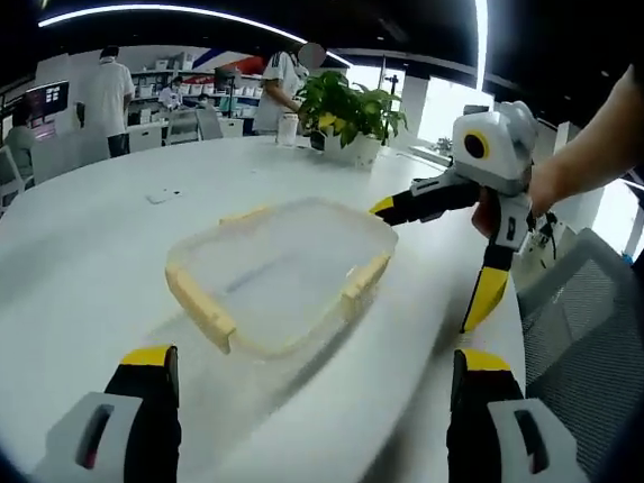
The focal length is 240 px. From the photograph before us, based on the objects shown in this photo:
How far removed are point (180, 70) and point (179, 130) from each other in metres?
3.631

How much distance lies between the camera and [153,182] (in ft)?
1.387

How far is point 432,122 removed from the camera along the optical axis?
4.754 meters

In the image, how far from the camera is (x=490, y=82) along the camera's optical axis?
353.8cm

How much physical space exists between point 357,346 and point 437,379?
7.8 centimetres

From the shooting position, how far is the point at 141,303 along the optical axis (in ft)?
0.554

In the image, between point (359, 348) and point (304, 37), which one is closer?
point (359, 348)

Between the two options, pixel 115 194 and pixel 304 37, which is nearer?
pixel 115 194

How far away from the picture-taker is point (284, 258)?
270 mm

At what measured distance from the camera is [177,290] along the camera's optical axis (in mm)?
113

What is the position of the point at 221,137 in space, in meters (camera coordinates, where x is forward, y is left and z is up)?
(2.199, 1.058, 1.104)

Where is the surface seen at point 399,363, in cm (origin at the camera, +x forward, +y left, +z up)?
(17.2, -6.5, -10.1)

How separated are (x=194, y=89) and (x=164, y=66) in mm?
1310

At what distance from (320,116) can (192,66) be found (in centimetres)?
610.4

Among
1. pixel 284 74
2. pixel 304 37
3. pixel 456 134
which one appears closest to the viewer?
pixel 456 134

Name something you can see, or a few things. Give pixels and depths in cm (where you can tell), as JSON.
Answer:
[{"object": "table", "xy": [75, 300]}, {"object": "container", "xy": [282, 269], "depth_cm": 25.6}]

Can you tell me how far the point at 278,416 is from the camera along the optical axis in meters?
0.122

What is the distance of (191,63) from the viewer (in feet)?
13.018
